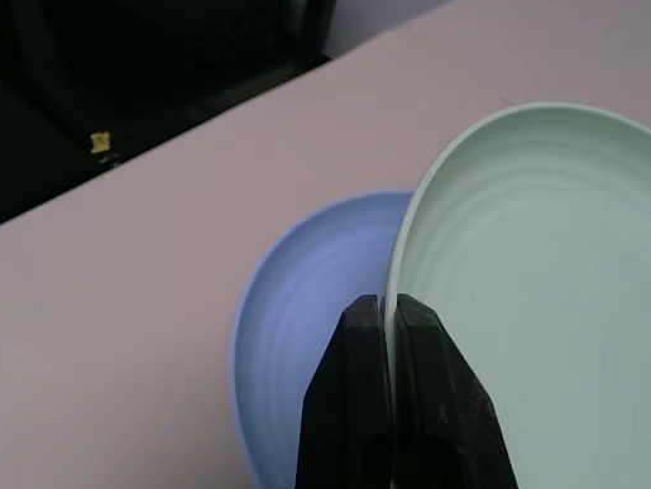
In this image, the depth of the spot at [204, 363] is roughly 20.0 cm.
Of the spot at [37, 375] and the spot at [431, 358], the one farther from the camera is the spot at [37, 375].
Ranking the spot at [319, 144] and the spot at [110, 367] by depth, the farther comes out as the spot at [319, 144].
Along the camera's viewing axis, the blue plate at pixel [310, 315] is 21.4 cm out.
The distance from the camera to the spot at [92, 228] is 23.1 cm.
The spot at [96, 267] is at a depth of 21.8 cm.
